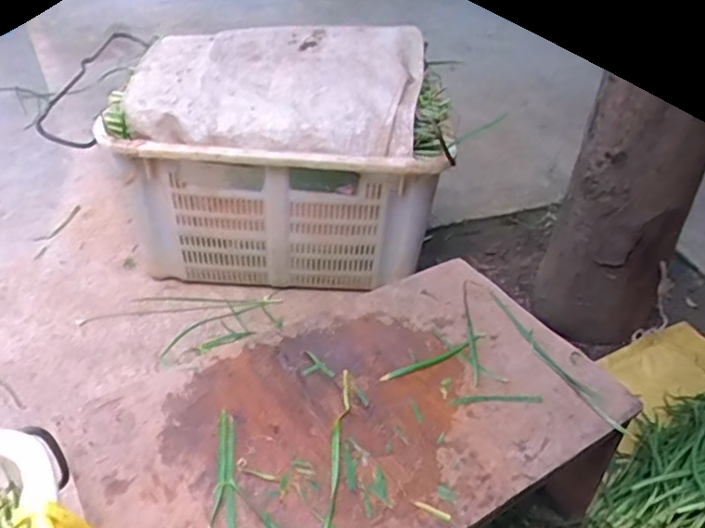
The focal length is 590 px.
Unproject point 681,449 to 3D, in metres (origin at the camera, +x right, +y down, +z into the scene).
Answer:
(0.528, 0.299, 0.941)

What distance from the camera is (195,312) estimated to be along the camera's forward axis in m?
1.206

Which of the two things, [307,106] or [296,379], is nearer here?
[296,379]

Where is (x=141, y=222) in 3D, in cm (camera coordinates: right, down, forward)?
(-41.7, -8.2, 115.9)

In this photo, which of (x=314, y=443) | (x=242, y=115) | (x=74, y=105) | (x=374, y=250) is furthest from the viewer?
(x=74, y=105)

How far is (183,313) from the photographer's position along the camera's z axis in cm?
120.0

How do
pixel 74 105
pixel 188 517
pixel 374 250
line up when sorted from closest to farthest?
1. pixel 188 517
2. pixel 374 250
3. pixel 74 105

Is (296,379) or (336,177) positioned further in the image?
(336,177)

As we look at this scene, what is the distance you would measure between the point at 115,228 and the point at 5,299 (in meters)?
0.290

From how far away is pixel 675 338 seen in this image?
4.218 feet

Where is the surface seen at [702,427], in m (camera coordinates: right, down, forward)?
(0.576, 0.269, 0.964)

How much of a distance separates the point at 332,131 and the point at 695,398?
0.853 meters

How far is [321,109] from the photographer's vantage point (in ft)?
3.375

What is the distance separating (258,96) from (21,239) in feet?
2.358

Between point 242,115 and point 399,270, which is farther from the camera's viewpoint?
point 399,270

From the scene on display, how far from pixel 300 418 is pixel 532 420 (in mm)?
287

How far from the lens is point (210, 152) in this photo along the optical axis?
101.1 cm

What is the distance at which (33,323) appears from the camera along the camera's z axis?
1.149m

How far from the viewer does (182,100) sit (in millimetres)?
1010

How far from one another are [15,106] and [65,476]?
1536mm

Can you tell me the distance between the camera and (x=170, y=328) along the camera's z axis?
3.868 ft

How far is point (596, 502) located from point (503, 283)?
617mm

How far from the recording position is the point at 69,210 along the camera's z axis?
143.7 centimetres
